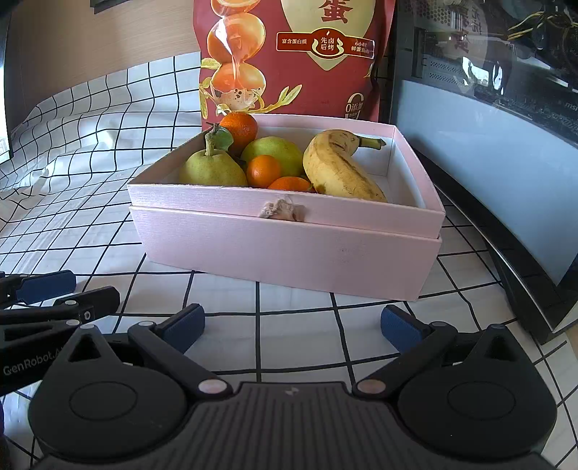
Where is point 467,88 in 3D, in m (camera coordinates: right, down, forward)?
(0.227, -0.200, 0.253)

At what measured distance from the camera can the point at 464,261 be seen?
190 millimetres

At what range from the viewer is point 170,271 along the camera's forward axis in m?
0.184

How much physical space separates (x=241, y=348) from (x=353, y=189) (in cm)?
11.2

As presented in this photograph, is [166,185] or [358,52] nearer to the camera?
[166,185]

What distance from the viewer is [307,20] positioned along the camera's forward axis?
23.5 cm

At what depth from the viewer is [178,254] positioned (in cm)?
17.8

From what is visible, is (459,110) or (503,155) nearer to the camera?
(503,155)

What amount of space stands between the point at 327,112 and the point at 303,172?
126 millimetres

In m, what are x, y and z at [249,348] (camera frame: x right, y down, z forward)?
(-0.023, 0.057, 0.138)

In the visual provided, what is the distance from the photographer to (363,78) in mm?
273

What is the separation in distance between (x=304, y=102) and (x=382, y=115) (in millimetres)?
123

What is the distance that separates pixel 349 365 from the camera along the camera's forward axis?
12.9 cm

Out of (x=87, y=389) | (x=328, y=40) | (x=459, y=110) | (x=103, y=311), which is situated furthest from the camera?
(x=328, y=40)

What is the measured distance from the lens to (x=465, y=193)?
20.2cm

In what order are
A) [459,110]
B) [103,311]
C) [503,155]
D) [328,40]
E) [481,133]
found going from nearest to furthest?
[103,311] < [503,155] < [481,133] < [459,110] < [328,40]

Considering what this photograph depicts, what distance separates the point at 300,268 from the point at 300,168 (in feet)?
0.334

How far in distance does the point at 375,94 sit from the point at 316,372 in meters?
0.322

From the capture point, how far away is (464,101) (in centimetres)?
18.8

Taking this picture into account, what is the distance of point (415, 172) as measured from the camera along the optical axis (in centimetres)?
17.8

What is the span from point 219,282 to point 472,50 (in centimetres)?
37.7

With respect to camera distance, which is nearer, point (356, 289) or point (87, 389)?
point (87, 389)

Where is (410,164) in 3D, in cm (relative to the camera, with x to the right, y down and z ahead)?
(9.6, -6.3, 19.8)
